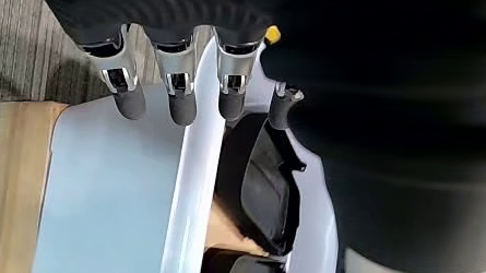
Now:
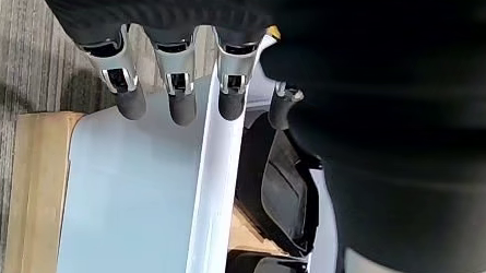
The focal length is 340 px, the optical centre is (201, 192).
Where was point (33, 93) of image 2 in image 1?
[17, 81]
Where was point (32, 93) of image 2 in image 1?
[16, 81]
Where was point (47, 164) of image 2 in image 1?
[29, 153]
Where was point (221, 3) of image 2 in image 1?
on the gripper
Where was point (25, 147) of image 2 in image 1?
[7, 136]
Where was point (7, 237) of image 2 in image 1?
out of view
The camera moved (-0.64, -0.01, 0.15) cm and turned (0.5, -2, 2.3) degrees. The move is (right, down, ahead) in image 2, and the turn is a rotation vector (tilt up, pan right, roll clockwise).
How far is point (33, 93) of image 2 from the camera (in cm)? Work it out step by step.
Match in image 1: (17, 81)
Lens distortion: small
With the camera's turn undone = (17, 81) rotated by (-0.5, 2, -2.3) degrees = (28, 93)
Disparity in x = 28 - 33 = -5 px, too small to triangulate
Depth: about 49.2 cm
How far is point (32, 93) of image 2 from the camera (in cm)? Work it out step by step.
Match in image 1: (16, 81)
Lens distortion: small
With the camera's turn undone = (16, 81) rotated by (-0.5, 2, -2.3) degrees = (27, 93)
Disparity in x = 27 - 32 = -5 px, too small to triangulate
Depth: about 49.1 cm
